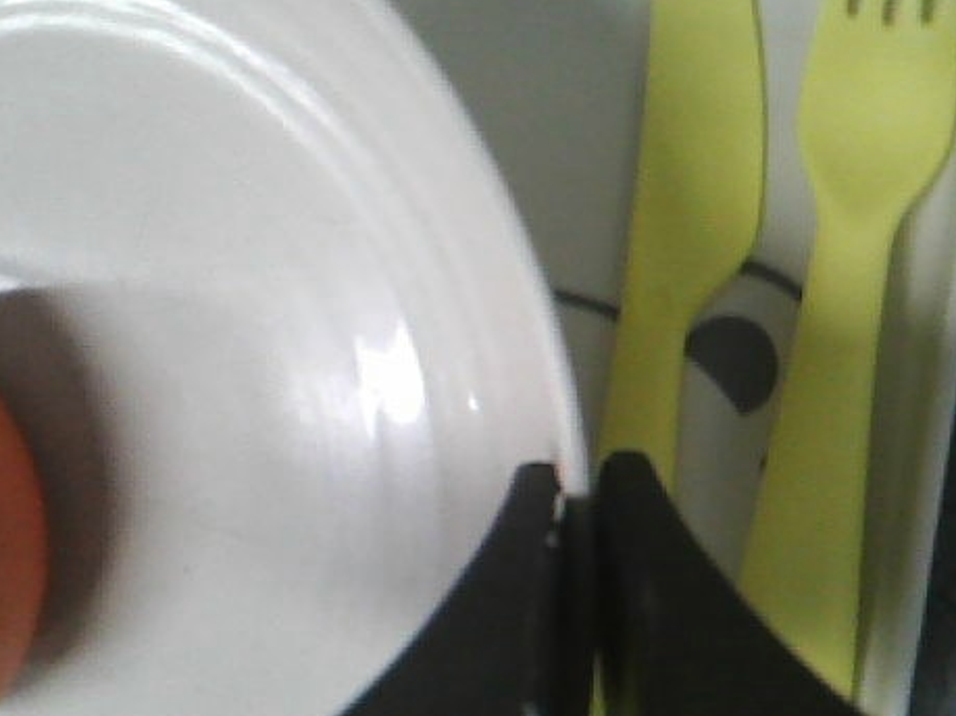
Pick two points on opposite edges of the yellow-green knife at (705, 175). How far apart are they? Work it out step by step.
True size ≈ 2.2 cm
Edge pixels: (639, 168), (763, 182)
Size in the image = √((763 - 639)² + (182 - 168)²) = 125 px
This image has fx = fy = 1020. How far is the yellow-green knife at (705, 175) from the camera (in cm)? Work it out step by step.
Depth = focal length · true size / size in the image = 1020 · 2.2 / 125 = 18.0 cm
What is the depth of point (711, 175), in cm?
18.1
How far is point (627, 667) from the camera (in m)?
0.080
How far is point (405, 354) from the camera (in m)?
0.151
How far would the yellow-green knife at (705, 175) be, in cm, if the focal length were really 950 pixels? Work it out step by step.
Depth = focal length · true size / size in the image = 950 · 2.2 / 125 = 16.7 cm
